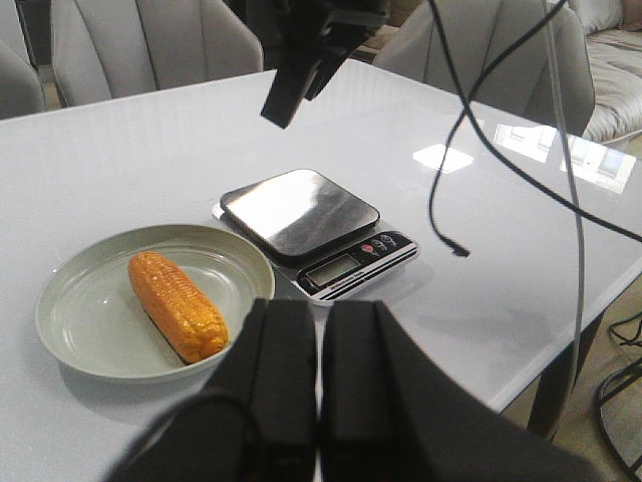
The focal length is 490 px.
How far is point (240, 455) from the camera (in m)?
0.062
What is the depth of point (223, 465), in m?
0.060
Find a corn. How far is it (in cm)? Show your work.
Location: (186, 316)
Endpoints: (154, 320), (197, 288)
Apparent size = √((197 − 154)² + (320 − 288)²) = 54 px
True size ≈ 4.2 cm
Distance from the camera = focal length × true size ÷ apparent size = 490 × 4.2 ÷ 54 = 38.1 cm
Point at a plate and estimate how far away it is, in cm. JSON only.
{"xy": [94, 325], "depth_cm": 42.0}
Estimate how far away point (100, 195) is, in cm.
61.8
